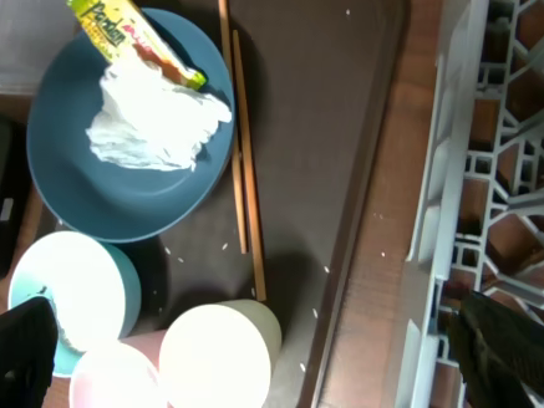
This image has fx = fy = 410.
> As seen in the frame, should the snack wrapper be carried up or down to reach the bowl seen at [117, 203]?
down
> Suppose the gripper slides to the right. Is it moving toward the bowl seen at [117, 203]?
No
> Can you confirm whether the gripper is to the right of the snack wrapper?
Yes
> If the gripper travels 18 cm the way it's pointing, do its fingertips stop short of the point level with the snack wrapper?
Yes
